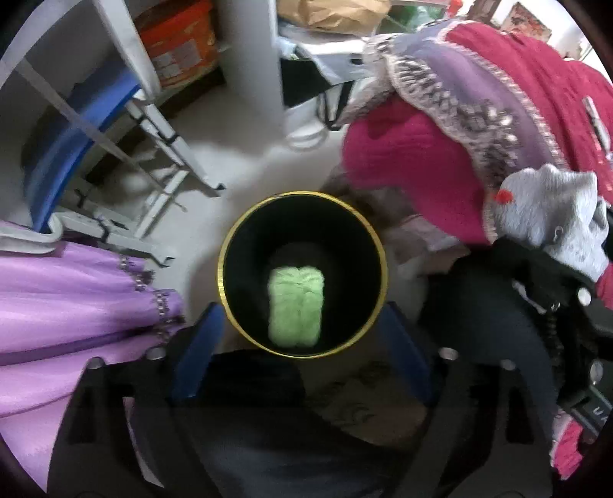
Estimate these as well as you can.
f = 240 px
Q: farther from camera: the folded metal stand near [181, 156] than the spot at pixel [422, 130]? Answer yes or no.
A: yes
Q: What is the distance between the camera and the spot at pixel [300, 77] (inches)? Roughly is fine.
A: approx. 16 in
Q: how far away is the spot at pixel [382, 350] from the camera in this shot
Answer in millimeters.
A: approx. 510 mm
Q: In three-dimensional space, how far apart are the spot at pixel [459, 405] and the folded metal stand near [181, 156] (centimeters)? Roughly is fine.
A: approx. 55 cm
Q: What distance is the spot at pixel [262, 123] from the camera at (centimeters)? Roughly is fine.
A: approx. 64 cm
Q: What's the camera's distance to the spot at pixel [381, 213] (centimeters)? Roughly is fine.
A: approx. 52 cm
